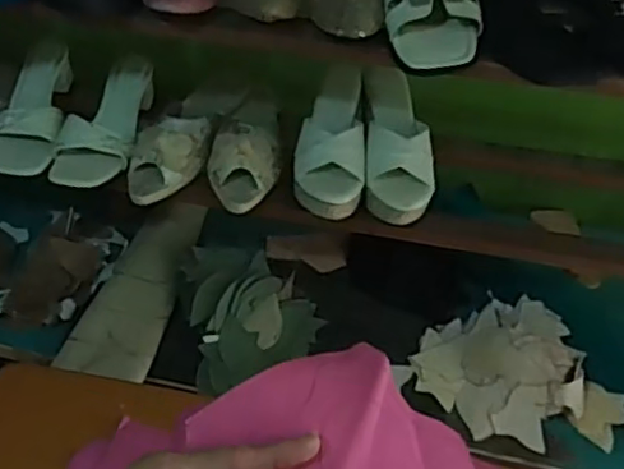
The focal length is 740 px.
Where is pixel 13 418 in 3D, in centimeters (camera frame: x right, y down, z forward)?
(-33.8, 20.7, 79.5)

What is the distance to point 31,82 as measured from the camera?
967 millimetres

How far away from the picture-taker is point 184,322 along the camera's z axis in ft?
3.317

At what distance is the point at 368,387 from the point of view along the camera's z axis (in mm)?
432

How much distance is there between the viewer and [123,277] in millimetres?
1022

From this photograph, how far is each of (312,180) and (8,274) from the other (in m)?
0.542

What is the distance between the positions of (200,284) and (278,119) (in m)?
0.246

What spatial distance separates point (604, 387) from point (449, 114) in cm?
46.5

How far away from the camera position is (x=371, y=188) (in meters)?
0.891

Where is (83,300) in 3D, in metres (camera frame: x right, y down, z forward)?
(-0.339, 0.098, 1.057)

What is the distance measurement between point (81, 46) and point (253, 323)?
0.463 meters

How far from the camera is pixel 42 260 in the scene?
3.399 feet

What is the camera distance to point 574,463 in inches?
39.40

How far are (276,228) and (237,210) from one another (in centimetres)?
32.2

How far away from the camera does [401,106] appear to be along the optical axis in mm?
952

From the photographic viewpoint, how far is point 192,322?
39.28 inches

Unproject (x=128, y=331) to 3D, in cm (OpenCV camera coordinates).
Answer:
(-25.1, 13.1, 97.6)

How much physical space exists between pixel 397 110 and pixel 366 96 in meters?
0.042
